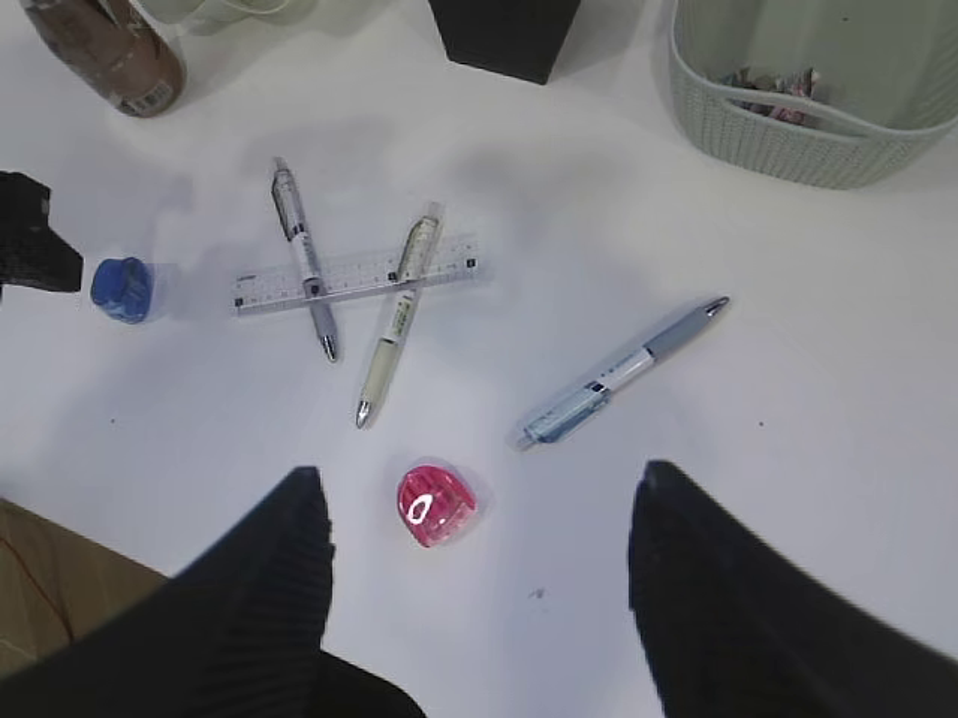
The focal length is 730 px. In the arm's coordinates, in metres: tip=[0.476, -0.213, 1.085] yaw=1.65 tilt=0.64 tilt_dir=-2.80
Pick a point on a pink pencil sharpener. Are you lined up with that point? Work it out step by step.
Pink pencil sharpener: at (437, 504)
Spot straight below the gripper: (565, 472)
Gap right in the image ~ -0.070 m
Gap up in the image ~ -0.017 m
Image right, in the arm's axes = (cos(yaw), sin(yaw)) = (cos(1.65), sin(1.65)) = (-0.079, 0.997)
Image up, in the arm's axes = (-sin(yaw), cos(yaw)) = (-0.997, -0.079)
Move = gap right * image right + gap up * image up = -0.070 * (-0.079, 0.997) + (-0.017) * (-0.997, -0.079) = (0.022, -0.068) m
New position = tip + move = (0.476, -0.213) + (0.022, -0.068) = (0.498, -0.281) m
Distance to move = sqrt(0.022**2 + (-0.068)**2) = 0.071 m
Lined up (within 0.02 m)? 0.071 >= 0.02, so no
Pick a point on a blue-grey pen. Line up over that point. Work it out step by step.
Blue-grey pen: at (584, 400)
Spot straight below the gripper: (565, 472)
Gap right in the image ~ 0.011 m
Gap up in the image ~ 0.040 m
Image right, in the arm's axes = (cos(yaw), sin(yaw)) = (cos(1.65), sin(1.65)) = (-0.079, 0.997)
Image up, in the arm's axes = (-sin(yaw), cos(yaw)) = (-0.997, -0.079)
Move = gap right * image right + gap up * image up = 0.011 * (-0.079, 0.997) + 0.040 * (-0.997, -0.079) = (-0.041, 0.008) m
New position = tip + move = (0.476, -0.213) + (-0.041, 0.008) = (0.435, -0.205) m
Distance to move = sqrt((-0.041)**2 + 0.008**2) = 0.042 m
Lined up before moving (within 0.02 m)? 0.042 >= 0.02, so no
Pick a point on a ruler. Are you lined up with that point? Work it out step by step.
Ruler: at (357, 275)
Spot straight below the gripper: (565, 472)
Gap right in the image ~ -0.129 m
Gap up in the image ~ 0.123 m
Image right, in the arm's axes = (cos(yaw), sin(yaw)) = (cos(1.65), sin(1.65)) = (-0.079, 0.997)
Image up, in the arm's axes = (-sin(yaw), cos(yaw)) = (-0.997, -0.079)
Move = gap right * image right + gap up * image up = -0.129 * (-0.079, 0.997) + 0.123 * (-0.997, -0.079) = (-0.112, -0.138) m
New position = tip + move = (0.476, -0.213) + (-0.112, -0.138) = (0.364, -0.351) m
Distance to move = sqrt((-0.112)**2 + (-0.138)**2) = 0.178 m
Lined up (within 0.02 m)? 0.178 >= 0.02, so no
